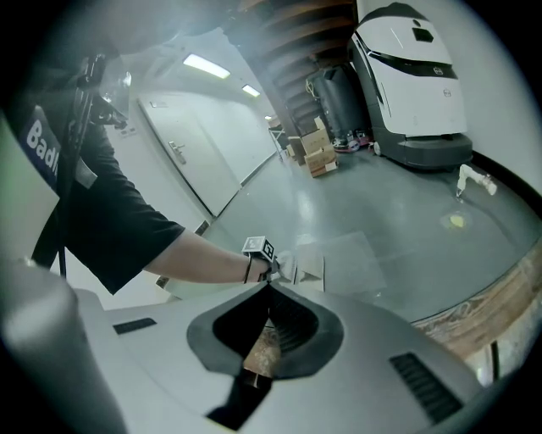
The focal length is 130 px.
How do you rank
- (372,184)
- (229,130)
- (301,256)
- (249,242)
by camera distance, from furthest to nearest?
(229,130) → (372,184) → (301,256) → (249,242)

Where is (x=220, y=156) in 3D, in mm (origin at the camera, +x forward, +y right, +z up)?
(2060, -866, 1103)

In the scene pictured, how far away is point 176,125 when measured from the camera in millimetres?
1313

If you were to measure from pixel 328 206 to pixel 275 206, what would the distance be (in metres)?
0.473

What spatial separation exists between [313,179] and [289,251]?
0.870 m

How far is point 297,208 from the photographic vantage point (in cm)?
91.4

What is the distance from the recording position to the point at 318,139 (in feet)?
3.569

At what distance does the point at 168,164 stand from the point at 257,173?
2.143m

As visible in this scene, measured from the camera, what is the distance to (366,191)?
674 millimetres

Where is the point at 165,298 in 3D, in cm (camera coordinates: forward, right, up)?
(90.7, -99.8, -77.2)

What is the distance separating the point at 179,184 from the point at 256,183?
48.40 inches

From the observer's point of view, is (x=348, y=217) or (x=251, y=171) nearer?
(x=348, y=217)

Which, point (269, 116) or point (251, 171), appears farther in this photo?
point (269, 116)

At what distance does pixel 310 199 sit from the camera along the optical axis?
921 mm

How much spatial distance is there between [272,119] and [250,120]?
1735mm

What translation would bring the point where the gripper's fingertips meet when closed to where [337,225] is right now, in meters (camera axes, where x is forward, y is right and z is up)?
(0.488, 0.347, 0.016)

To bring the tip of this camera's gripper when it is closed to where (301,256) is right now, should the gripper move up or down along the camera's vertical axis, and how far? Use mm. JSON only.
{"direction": "down", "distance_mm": 118}

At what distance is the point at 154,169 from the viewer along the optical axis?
3.562ft

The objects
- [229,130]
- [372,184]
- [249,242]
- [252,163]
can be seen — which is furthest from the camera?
[252,163]

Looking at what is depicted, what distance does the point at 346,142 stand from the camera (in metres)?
1.325

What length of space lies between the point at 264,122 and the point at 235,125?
9.269 feet

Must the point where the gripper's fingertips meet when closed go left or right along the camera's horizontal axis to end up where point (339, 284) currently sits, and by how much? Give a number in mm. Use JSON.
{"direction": "right", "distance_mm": 246}

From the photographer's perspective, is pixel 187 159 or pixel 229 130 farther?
pixel 229 130

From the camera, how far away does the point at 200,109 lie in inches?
69.46

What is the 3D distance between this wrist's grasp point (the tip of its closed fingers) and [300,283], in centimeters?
41.1

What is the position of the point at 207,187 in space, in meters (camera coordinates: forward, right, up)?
(1.682, -0.869, 0.436)

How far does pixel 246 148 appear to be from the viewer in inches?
116.21
